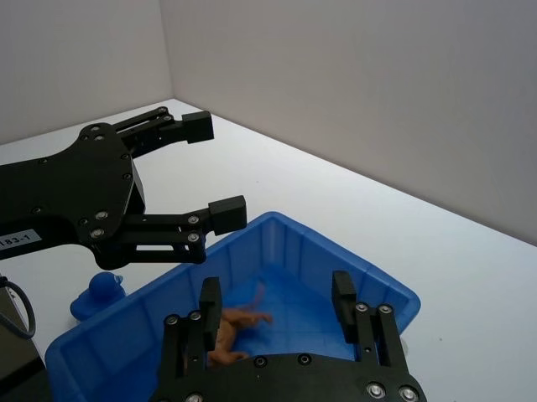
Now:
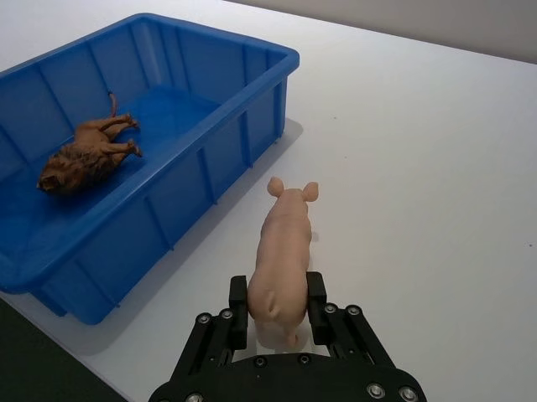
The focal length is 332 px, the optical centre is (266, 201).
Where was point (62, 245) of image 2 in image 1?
out of view
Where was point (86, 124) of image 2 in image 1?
hidden
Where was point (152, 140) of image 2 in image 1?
[264, 336]
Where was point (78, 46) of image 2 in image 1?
[220, 248]
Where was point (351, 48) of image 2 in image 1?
[452, 243]
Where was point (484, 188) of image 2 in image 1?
out of view
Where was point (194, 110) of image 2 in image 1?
[302, 303]
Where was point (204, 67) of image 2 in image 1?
[320, 270]
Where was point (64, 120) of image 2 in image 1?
[193, 305]
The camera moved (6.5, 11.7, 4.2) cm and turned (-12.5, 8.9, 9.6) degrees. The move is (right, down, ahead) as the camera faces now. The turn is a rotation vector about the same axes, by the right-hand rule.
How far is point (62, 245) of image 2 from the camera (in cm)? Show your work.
Match in image 1: out of view, so can't triangulate
Depth by eye ≈ 14.1 cm
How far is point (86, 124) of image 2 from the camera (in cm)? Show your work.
Match in image 1: hidden, so can't triangulate
Depth by eye ≈ 26.8 cm
